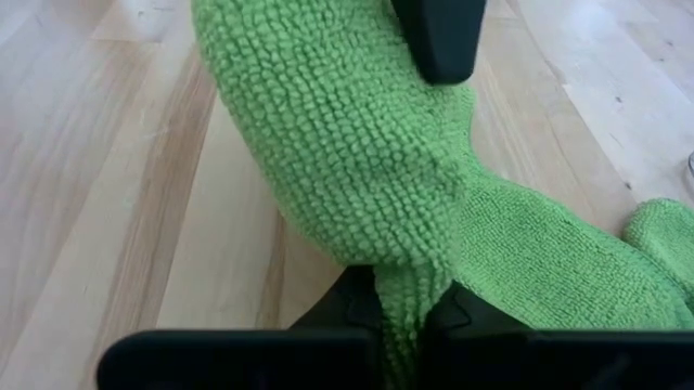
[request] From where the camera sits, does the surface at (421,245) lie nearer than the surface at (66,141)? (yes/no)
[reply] yes
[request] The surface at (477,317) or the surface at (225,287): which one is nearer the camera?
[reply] the surface at (477,317)
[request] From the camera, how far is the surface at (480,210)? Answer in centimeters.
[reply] about 16.5 centimeters
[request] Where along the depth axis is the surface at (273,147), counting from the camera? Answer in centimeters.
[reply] about 6.6 centimeters
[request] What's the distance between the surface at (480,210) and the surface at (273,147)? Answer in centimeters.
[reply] about 12.6 centimeters
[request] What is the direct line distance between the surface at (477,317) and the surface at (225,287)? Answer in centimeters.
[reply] about 11.2 centimeters
